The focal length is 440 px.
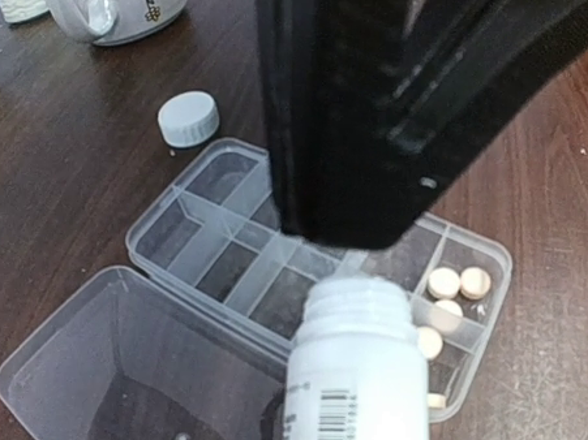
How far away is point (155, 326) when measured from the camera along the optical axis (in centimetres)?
15.2

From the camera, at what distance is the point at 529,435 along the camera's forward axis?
0.368 ft

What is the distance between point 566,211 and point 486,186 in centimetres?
3.8

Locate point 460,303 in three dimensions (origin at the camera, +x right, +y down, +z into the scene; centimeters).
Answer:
(5.8, 2.9, 14.3)

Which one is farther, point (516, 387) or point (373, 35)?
point (516, 387)

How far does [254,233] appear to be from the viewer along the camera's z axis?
0.170m

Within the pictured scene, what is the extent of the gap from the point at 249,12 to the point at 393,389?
295mm

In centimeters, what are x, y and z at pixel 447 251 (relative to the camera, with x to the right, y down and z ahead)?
(5.7, 1.2, 15.7)

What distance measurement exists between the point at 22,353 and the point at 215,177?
11.0 centimetres

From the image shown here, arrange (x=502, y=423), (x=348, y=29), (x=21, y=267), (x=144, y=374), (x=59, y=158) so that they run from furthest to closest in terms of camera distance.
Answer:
(x=59, y=158) → (x=21, y=267) → (x=144, y=374) → (x=502, y=423) → (x=348, y=29)

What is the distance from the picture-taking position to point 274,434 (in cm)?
12.4

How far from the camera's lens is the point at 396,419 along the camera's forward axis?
76 millimetres

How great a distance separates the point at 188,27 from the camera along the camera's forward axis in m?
0.296

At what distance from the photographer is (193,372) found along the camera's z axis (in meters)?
0.140

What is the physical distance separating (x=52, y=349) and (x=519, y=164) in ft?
0.706

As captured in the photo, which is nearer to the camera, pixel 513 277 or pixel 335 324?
pixel 335 324

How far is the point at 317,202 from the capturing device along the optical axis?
2.05 inches

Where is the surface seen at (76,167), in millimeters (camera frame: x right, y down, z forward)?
(-116, -29, 214)

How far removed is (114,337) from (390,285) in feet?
0.353

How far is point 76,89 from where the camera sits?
0.265m

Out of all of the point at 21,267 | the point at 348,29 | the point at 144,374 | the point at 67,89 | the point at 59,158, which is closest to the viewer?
the point at 348,29

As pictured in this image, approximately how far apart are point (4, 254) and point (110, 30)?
0.168 m
